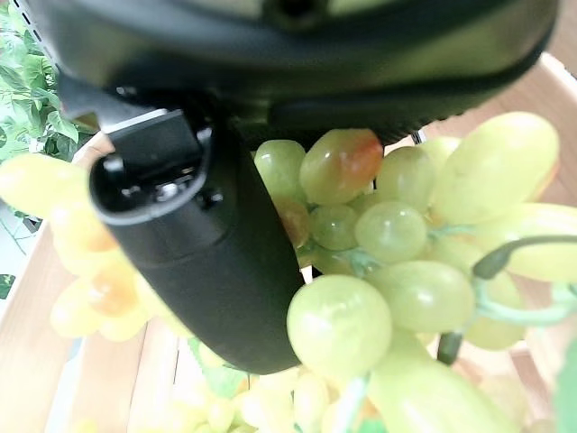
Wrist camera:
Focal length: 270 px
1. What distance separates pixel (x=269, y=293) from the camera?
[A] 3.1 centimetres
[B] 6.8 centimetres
[B]
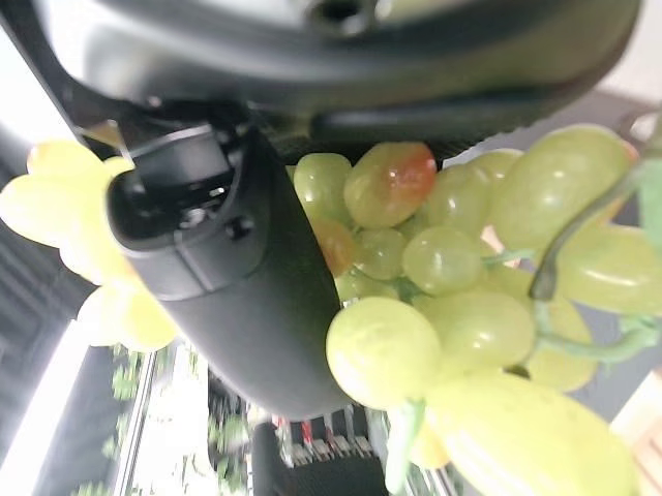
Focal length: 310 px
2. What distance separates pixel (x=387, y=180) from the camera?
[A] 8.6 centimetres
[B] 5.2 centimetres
[A]
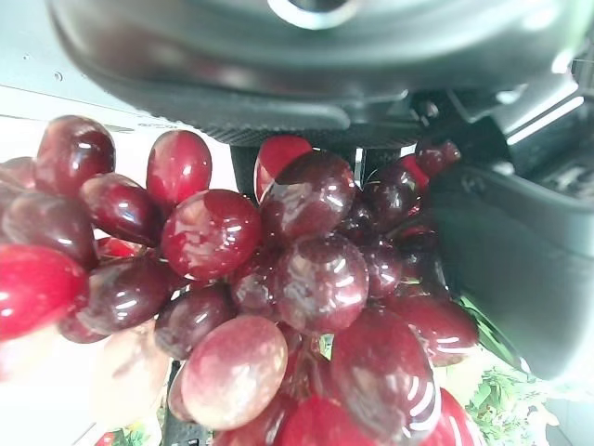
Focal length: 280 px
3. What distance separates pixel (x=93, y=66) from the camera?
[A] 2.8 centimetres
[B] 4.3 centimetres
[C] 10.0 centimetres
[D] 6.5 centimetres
[B]
